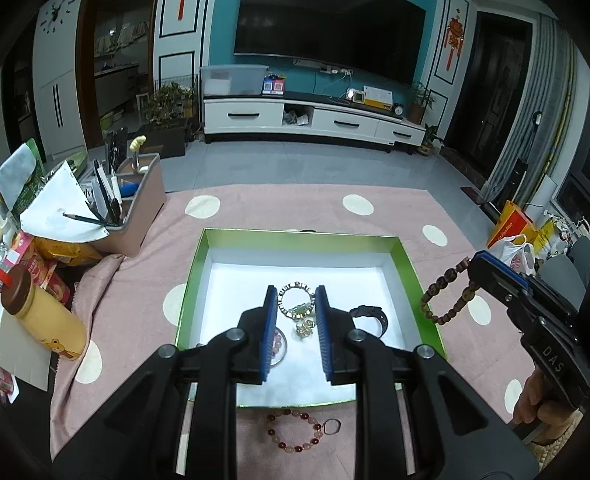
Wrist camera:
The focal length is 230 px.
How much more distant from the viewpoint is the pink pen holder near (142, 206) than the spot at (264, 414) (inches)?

My estimate is 5.1 inches.

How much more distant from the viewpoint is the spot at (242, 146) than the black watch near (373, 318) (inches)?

My estimate is 53.2 inches.

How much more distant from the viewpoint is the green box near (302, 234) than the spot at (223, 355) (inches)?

My estimate is 8.8 inches.

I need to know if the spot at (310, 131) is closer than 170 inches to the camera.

Yes

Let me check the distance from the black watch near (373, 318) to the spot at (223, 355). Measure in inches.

About 10.7 inches apart.

